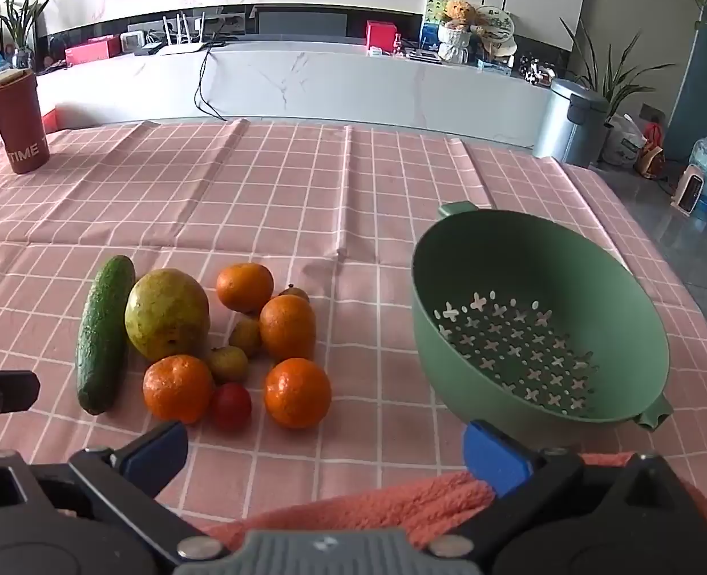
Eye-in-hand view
- distance camera the point at (x=57, y=403)
- 0.25 meters
- closer to camera: the point at (x=63, y=39) or the point at (x=667, y=252)?
- the point at (x=667, y=252)
- What's the range from the camera to the point at (x=635, y=349)?
- 0.28 meters
- Where along the depth axis is the point at (x=513, y=11), counting from the camera?
- 1.59 meters
- What is the depth value of the point at (x=266, y=86)?
- 1.66 meters
- Give the depth of the point at (x=612, y=44) relative to the camera.
- 1.61 meters
- What's the as-the-crow-flies distance from the point at (x=63, y=39) to the point at (x=612, y=44)?
- 2.85 meters
